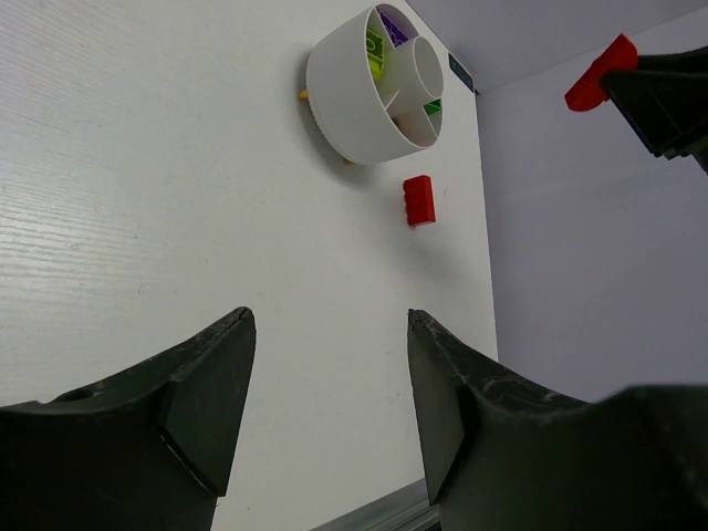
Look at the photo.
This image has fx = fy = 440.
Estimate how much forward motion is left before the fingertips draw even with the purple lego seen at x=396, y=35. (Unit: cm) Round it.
41 centimetres
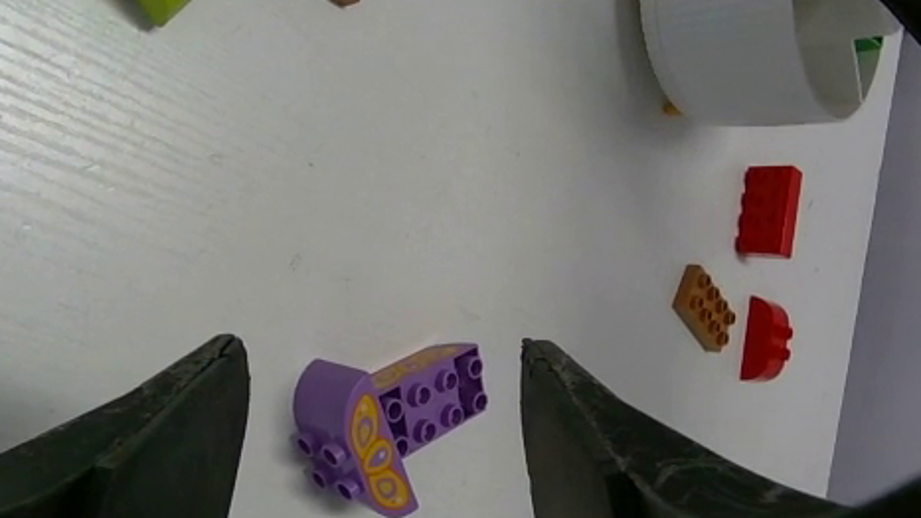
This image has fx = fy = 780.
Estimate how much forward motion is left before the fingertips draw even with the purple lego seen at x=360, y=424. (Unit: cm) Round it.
5 centimetres
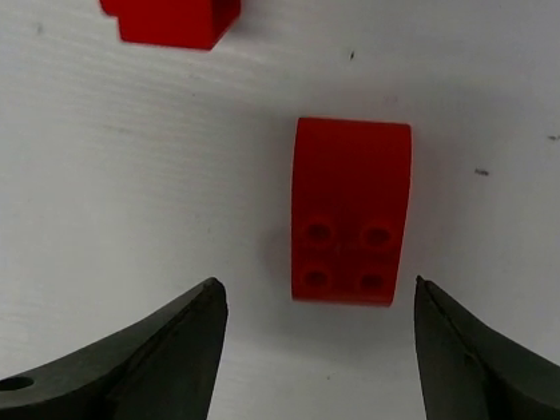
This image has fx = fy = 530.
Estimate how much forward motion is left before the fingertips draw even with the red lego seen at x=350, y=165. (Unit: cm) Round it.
2 centimetres
